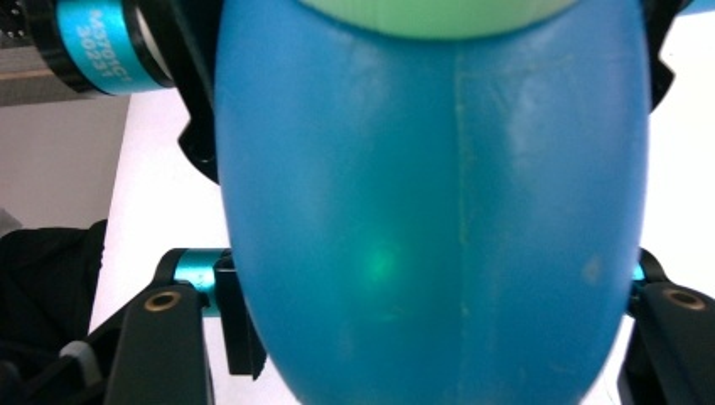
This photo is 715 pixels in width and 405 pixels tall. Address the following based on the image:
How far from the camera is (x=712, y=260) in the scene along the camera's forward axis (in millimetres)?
209

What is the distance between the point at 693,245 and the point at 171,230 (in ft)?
1.092

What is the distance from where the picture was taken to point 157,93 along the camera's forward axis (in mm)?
316

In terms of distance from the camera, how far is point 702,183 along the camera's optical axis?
0.746 ft

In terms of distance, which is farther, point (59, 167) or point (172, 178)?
point (59, 167)

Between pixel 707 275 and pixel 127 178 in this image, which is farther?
pixel 127 178

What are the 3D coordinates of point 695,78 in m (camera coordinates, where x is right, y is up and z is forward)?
(0.240, 0.087, 0.258)

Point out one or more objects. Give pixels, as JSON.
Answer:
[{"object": "cyan metal sleeve", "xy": [95, 44]}]

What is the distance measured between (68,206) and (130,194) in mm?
737

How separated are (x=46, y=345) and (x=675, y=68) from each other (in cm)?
56.5

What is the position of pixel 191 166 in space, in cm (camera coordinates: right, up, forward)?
(-12.7, 2.8, 28.1)

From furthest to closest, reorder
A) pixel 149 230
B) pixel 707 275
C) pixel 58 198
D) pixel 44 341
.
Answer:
1. pixel 58 198
2. pixel 44 341
3. pixel 149 230
4. pixel 707 275

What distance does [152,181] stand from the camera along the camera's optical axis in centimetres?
28.0

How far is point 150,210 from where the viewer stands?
0.883 ft

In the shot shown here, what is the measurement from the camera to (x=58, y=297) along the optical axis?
0.356 meters

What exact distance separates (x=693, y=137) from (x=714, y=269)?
0.089 metres

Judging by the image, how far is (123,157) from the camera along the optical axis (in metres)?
0.292

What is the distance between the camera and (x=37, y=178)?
33.92 inches
